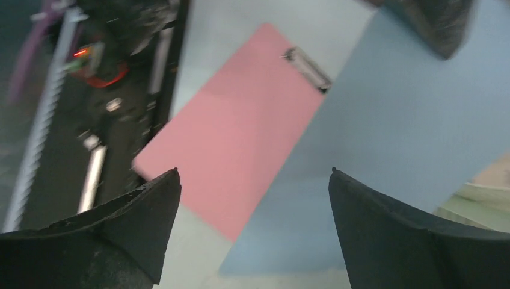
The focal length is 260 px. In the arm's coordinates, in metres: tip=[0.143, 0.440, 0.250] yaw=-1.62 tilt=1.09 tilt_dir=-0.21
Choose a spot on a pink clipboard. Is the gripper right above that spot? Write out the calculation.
Pink clipboard: at (240, 132)
Where the gripper would land: (208, 183)
Error right in the image ≈ 0.046 m
Error up in the image ≈ 0.076 m
Image right, in the arm's axes = (cos(yaw), sin(yaw)) = (cos(-1.62), sin(-1.62)) = (-0.049, -0.999)
Image up, in the arm's axes = (-sin(yaw), cos(yaw)) = (0.999, -0.049)
Move = error right · image right + error up · image up = 0.046 · (-0.049, -0.999) + 0.076 · (0.999, -0.049) = (0.074, -0.050) m
Target = tip + move = (0.143, 0.440) + (0.074, -0.050) = (0.217, 0.390) m
Length of the move = √(0.074² + (-0.050)²) = 0.089 m
Lined up (within 0.02 m)? 0.089 ≥ 0.02, so no
